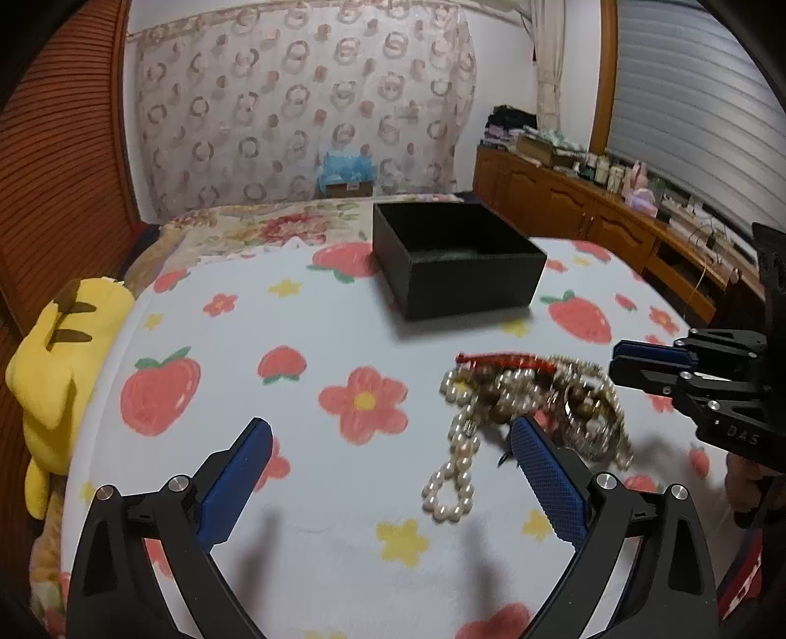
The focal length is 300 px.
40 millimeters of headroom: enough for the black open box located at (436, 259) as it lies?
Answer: Nope.
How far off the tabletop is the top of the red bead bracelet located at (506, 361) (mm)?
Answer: 22 millimeters.
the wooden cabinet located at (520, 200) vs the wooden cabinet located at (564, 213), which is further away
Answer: The wooden cabinet located at (520, 200).
